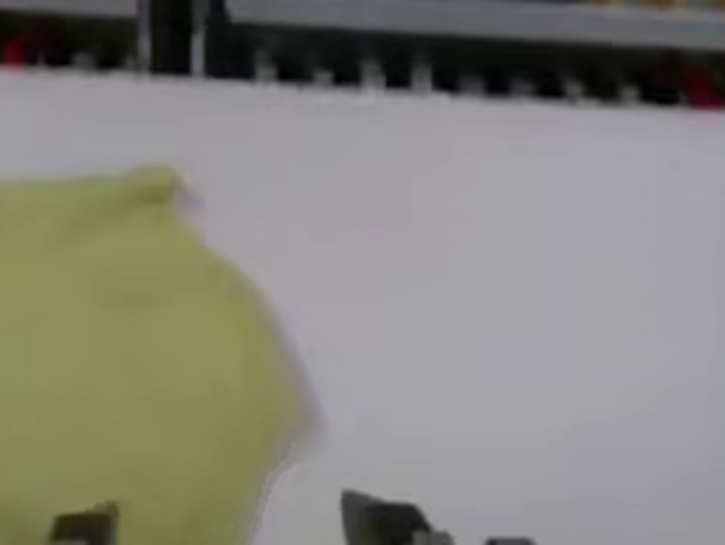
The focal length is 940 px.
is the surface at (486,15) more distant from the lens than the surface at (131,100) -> Yes
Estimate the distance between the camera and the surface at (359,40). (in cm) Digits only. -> 137.0
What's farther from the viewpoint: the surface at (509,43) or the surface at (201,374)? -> surface at (509,43)
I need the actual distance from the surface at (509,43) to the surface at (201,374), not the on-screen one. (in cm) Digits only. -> 106.6
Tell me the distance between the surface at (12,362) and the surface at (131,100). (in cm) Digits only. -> 30.8
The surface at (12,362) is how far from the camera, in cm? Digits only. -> 40.4
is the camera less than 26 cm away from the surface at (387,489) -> No
